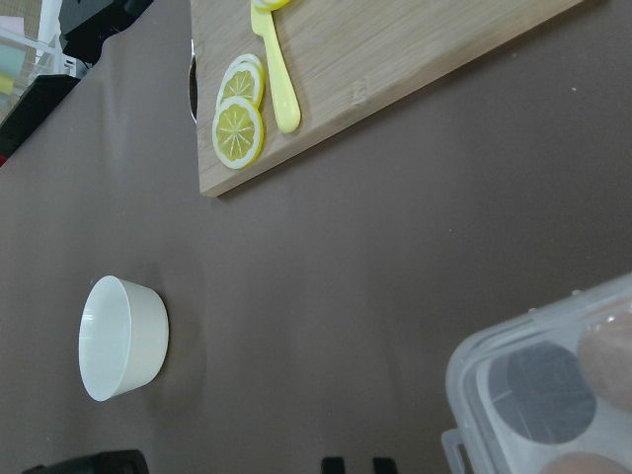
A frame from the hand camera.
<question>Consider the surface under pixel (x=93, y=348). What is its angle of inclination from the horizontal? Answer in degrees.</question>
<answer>42</answer>
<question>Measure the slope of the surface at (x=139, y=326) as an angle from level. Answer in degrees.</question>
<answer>75</answer>
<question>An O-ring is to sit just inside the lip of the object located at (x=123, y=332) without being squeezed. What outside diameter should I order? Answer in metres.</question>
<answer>0.111</answer>
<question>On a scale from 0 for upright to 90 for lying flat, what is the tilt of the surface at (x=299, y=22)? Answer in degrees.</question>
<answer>89</answer>
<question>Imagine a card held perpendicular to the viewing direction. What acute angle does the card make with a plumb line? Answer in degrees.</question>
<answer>46</answer>
